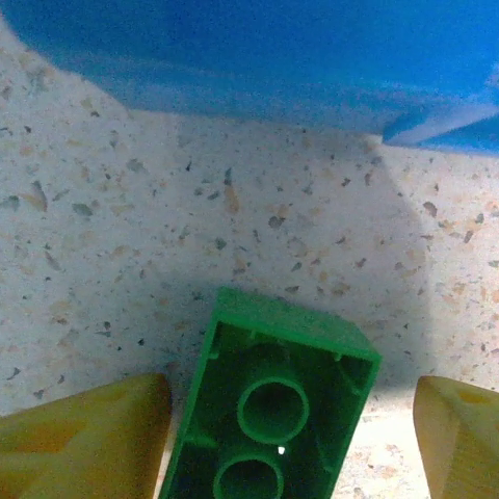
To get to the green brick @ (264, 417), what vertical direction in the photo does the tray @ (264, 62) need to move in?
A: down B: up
A
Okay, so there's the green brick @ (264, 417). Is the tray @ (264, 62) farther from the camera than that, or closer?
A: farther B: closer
B
